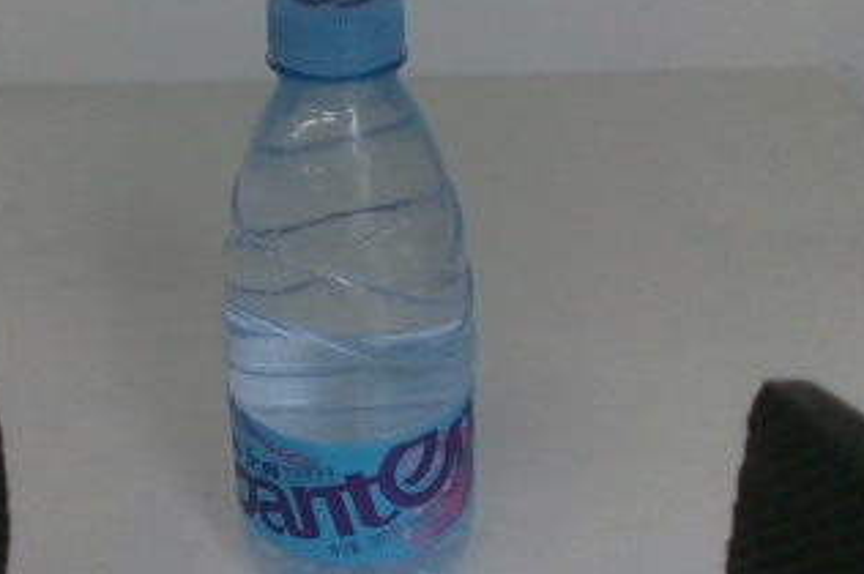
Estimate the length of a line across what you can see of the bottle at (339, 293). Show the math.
Real size ≈ 5.9 cm
Opposite edges: (228, 293), (471, 293)
Size in pixels = 471 − 228 = 243 px
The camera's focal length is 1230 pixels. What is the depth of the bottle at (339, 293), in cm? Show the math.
Distance = focal length × real size / size in pixels = 1230 × 5.9 / 243 = 29.9 cm
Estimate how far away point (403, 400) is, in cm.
28.7
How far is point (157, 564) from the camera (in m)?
0.344
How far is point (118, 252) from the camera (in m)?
0.496
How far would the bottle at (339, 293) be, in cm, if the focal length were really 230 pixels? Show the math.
Distance = focal length × real size / size in pixels = 230 × 5.9 / 243 = 5.6 cm
